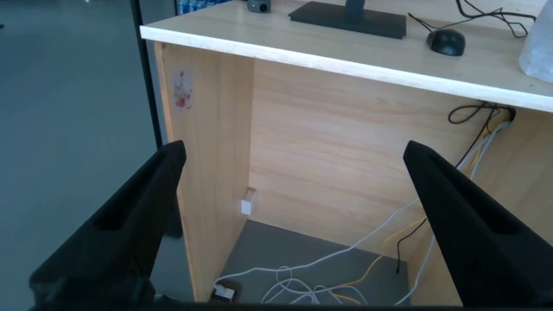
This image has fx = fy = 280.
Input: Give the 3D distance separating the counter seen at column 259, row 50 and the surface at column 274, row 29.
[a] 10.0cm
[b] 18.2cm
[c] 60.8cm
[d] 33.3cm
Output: [a]
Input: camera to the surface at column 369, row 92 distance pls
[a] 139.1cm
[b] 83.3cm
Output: [b]
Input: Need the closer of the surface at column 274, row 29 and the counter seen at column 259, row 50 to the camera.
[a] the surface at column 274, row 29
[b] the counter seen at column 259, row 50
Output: [b]
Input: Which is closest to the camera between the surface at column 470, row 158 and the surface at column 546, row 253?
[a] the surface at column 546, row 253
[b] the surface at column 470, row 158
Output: [a]
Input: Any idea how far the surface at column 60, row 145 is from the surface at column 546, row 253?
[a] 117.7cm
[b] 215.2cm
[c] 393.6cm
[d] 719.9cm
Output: [b]
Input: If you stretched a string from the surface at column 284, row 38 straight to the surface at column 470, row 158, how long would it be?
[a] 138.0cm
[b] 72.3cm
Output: [b]
